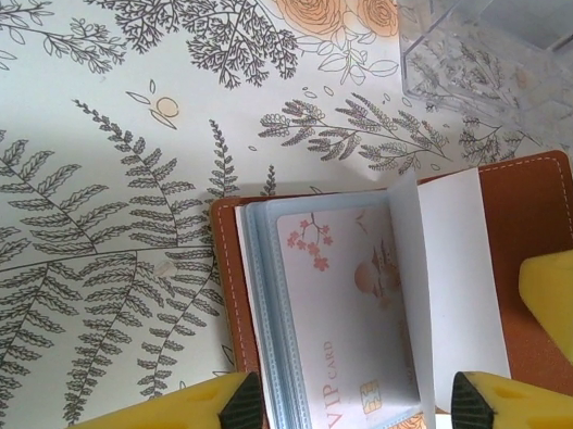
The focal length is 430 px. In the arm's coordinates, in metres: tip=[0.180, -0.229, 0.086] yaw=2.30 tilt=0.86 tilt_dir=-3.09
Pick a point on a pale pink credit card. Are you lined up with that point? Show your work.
Pale pink credit card: at (340, 312)
Where the gripper would land if lowered straight down: (250, 365)
Error right in the image ≈ 0.028 m
Error up in the image ≈ 0.018 m
Image right, in the arm's axes = (cos(yaw), sin(yaw)) = (cos(2.30), sin(2.30)) = (-0.666, 0.746)
Image up, in the arm's axes = (-sin(yaw), cos(yaw)) = (-0.746, -0.666)
Move = error right * image right + error up * image up = 0.028 * (-0.666, 0.746) + 0.018 * (-0.746, -0.666) = (-0.032, 0.009) m
Goal = tip + move = (0.180, -0.229) + (-0.032, 0.009) = (0.148, -0.220) m
Length of the move = sqrt((-0.032)^2 + 0.009^2) = 0.033 m
Lined up (within 0.02 m)? 0.033 >= 0.02, so no
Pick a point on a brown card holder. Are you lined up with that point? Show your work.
Brown card holder: at (533, 247)
Where the gripper would land if lowered straight down: (250, 365)
Error right in the image ≈ 0.097 m
Error up in the image ≈ 0.042 m
Image right, in the arm's axes = (cos(yaw), sin(yaw)) = (cos(2.30), sin(2.30)) = (-0.666, 0.746)
Image up, in the arm's axes = (-sin(yaw), cos(yaw)) = (-0.746, -0.666)
Move = error right * image right + error up * image up = 0.097 * (-0.666, 0.746) + 0.042 * (-0.746, -0.666) = (-0.096, 0.044) m
Goal = tip + move = (0.180, -0.229) + (-0.096, 0.044) = (0.084, -0.185) m
Length of the move = sqrt((-0.096)^2 + 0.044^2) = 0.106 m
Lined up (within 0.02 m)? 0.106 >= 0.02, so no
